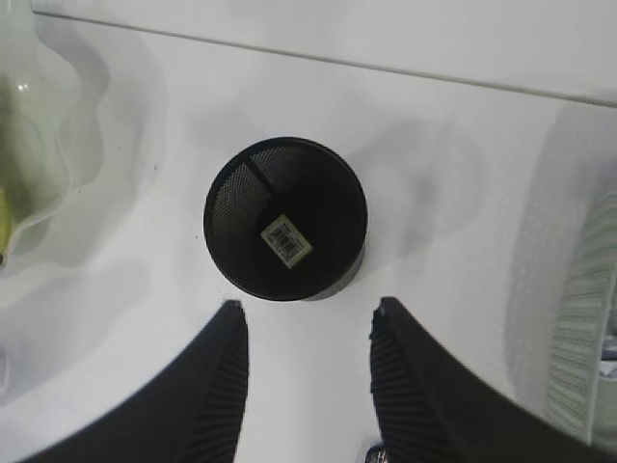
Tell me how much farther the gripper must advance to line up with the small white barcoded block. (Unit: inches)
Approx. 7.5 inches

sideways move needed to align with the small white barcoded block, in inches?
0.4 inches left

